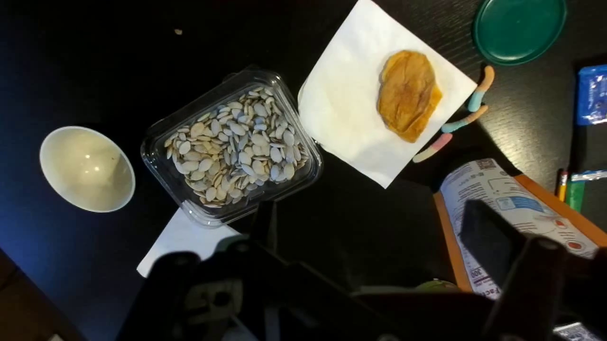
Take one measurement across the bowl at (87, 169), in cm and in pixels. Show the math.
Real size ≈ 9.2 cm
Edges: (64, 199), (110, 139)
Apparent size = √((110 − 64)² + (199 − 139)²) = 76 px
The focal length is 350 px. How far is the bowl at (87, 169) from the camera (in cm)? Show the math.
Distance = focal length × real size ÷ apparent size = 350 × 9.2 ÷ 76 = 42.4 cm
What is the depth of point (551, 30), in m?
0.375
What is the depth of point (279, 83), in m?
0.405
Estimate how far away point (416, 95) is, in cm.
41.1
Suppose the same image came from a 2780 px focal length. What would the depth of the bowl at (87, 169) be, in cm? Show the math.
Distance = focal length × real size ÷ apparent size = 2780 × 9.2 ÷ 76 = 336.5 cm
